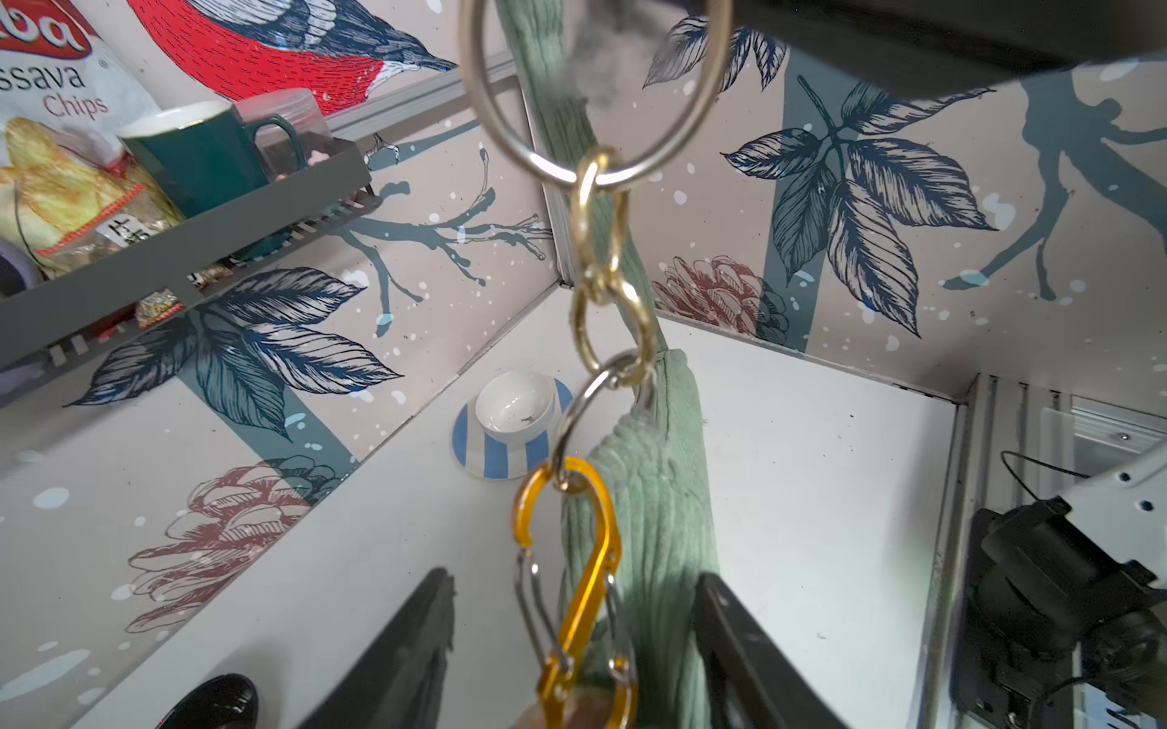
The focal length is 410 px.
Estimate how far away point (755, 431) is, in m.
0.58
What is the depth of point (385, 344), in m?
0.71
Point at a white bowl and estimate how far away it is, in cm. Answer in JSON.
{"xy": [516, 398], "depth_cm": 65.1}
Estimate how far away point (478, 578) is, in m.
0.50
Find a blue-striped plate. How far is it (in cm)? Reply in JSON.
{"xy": [492, 459], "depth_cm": 61.6}
